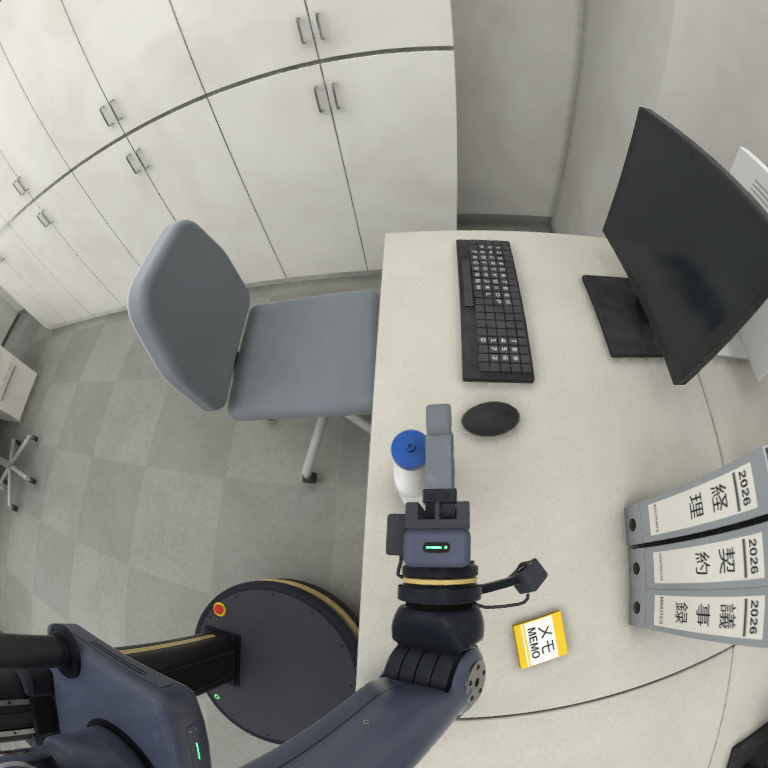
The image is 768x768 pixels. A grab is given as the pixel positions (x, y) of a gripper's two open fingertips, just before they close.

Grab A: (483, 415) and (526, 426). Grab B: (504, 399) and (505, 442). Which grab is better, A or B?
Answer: B

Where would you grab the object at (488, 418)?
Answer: [[482, 398], [491, 444]]

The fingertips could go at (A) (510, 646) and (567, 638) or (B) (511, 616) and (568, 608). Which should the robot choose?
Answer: A

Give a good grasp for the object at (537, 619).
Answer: [[510, 647], [566, 629]]

